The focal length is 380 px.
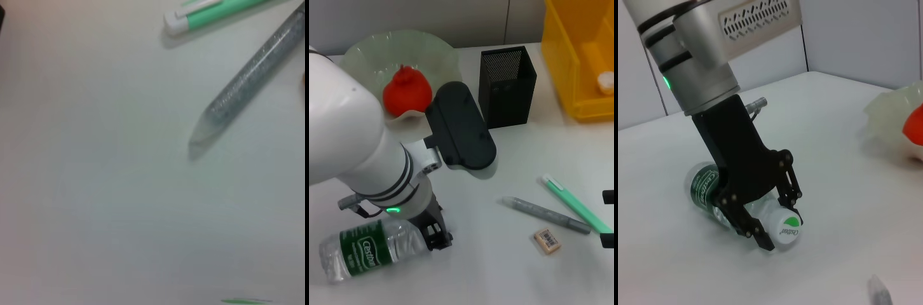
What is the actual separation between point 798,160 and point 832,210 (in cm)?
15.0

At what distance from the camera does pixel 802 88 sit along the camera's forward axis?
0.93m

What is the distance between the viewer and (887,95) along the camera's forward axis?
23.40 inches

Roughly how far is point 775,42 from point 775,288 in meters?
0.78

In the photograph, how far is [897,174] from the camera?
49.5 cm

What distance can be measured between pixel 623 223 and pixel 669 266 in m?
0.14

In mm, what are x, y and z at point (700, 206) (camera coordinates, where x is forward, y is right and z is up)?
(441, -81, -62)

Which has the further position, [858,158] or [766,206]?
[858,158]

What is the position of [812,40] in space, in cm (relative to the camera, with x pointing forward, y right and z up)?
(101.0, 11.0, 29.3)

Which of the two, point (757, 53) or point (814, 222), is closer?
point (814, 222)

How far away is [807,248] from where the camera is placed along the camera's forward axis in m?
0.40

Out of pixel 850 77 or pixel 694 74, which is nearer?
pixel 694 74

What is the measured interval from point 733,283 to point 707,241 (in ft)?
0.27

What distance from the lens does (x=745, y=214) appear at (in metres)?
0.35

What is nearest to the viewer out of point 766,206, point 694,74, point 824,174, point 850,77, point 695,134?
point 694,74

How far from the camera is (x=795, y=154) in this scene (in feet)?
2.00

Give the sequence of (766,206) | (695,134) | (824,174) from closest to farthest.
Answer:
(766,206) < (824,174) < (695,134)

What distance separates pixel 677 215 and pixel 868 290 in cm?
27.1

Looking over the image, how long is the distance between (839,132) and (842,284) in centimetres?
34.7

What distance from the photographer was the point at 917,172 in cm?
49.0

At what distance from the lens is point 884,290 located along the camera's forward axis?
0.33 meters

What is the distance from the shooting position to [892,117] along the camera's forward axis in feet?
1.91

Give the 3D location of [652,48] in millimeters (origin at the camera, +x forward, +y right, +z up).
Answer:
(302, -93, 82)
